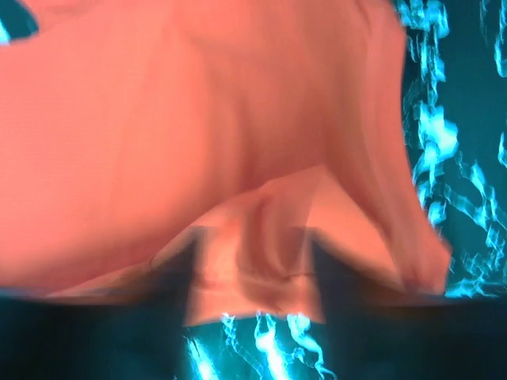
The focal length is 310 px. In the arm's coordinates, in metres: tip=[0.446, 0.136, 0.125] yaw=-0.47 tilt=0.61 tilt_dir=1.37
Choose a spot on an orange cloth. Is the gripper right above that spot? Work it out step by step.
Orange cloth: pixel (242, 118)
Spot straight below the gripper: (279, 179)
Offset right in the picture: about -0.029 m
Offset up in the picture: about 0.049 m
Picture right, in the arm's axes = (cos(yaw), sin(yaw)) = (cos(-0.47), sin(-0.47)) = (0.892, -0.453)
Picture up, in the arm's axes = (-sin(yaw), cos(yaw)) = (0.453, 0.892)
Move = offset right * picture right + offset up * picture up = -0.029 * (0.892, -0.453) + 0.049 * (0.453, 0.892) = (-0.004, 0.057) m
Target = tip + move = (0.446, 0.136) + (-0.004, 0.057) = (0.442, 0.193) m
Length of the move = sqrt((-0.004)^2 + 0.057^2) = 0.057 m
Lined up (within 0.02 m)? 0.057 >= 0.02, so no
